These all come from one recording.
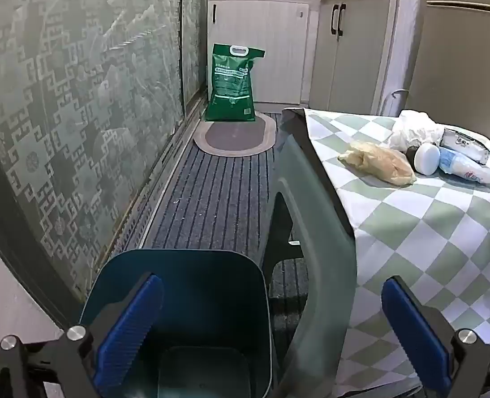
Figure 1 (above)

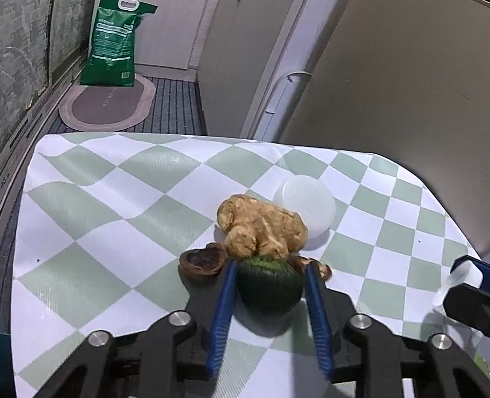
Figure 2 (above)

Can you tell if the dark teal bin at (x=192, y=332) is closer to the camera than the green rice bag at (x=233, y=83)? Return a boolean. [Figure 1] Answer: true
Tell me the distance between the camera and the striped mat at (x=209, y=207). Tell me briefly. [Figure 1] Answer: About 34.3 inches from the camera.
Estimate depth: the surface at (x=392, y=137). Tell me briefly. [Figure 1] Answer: Somewhere near 10.1 inches.
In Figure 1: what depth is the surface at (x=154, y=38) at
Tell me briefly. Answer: Around 26.3 inches.
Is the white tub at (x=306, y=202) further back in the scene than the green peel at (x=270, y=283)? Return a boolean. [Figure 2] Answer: true
